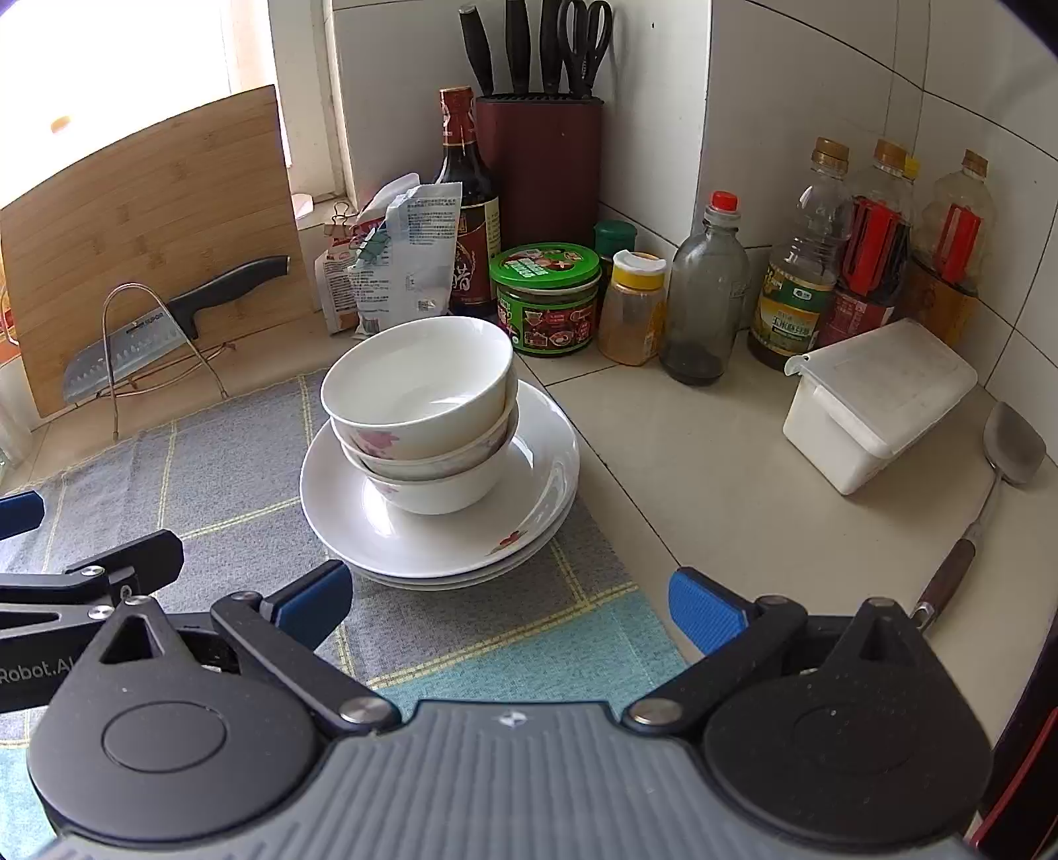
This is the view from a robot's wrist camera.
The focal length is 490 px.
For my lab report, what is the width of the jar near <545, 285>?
Side to side, the width of the jar near <545, 285> is about 8.9 centimeters.
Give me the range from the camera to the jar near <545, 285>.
The z-distance from the camera to the jar near <545, 285> is 40.1 centimeters.
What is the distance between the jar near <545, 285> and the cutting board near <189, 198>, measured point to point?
The 3D distance between the jar near <545, 285> and the cutting board near <189, 198> comes to 35.7 centimeters.
